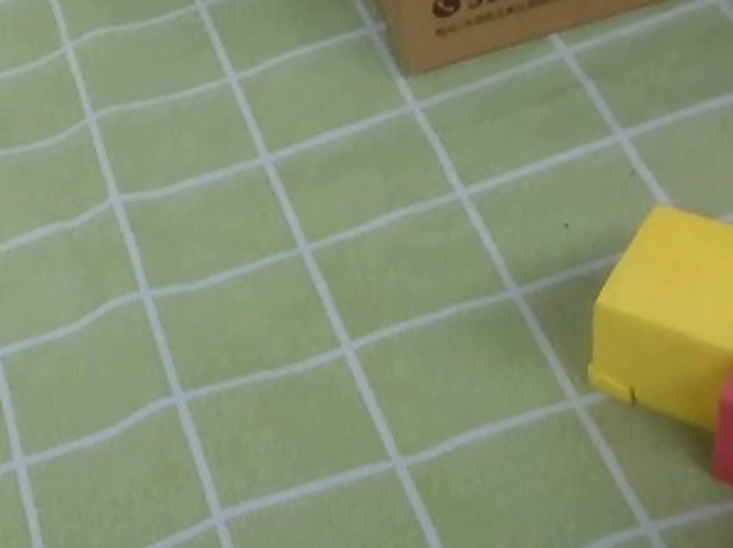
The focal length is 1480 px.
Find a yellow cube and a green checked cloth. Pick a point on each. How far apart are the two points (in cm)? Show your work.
Yellow cube: pixel (692, 283), depth ≈ 35.4 cm
Green checked cloth: pixel (222, 546), depth ≈ 37.5 cm
Offset in the image plane ≈ 12.9 cm
Depth offset = 37.5 − 35.4 = 2.1 cm
Straight-line distance = √(offset in the image plane² + depth offset²) = √(12.9² + 2.1²) = 13.1 cm
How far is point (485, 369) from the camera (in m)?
0.392
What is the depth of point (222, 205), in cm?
44.8
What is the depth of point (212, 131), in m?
0.467
